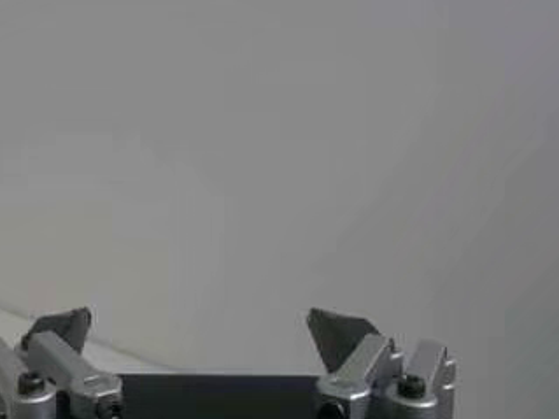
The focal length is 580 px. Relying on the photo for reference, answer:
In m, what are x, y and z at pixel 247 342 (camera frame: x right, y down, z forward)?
(-0.031, 0.125, 0.556)

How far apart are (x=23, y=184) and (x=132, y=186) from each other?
0.115m

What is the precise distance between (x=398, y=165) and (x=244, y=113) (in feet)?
0.461

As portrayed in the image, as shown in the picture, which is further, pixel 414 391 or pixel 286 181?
pixel 286 181

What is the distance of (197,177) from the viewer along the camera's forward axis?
0.536 m

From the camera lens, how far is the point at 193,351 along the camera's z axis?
56.0cm

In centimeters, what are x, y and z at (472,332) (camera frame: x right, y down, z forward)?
(16.2, 10.5, 54.1)

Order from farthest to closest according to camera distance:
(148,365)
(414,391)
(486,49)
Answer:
(148,365) → (486,49) → (414,391)

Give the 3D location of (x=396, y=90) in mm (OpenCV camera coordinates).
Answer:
(96, -101, 512)

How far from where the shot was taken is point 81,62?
53.1cm

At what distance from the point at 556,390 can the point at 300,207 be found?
0.863 ft

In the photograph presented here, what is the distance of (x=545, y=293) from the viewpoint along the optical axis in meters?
0.532

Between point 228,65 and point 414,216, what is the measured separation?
0.209 meters

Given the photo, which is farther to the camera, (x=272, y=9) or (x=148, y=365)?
(x=148, y=365)

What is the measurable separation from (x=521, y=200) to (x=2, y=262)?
19.05 inches

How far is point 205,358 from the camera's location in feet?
1.839

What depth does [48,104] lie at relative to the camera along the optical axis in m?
0.539

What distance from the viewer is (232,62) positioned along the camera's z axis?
519mm

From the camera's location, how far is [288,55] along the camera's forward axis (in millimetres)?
514

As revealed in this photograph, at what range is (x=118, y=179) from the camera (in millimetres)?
541

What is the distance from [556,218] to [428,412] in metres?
0.411

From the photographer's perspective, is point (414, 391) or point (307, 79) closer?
point (414, 391)

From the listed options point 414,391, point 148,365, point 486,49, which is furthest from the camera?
point 148,365
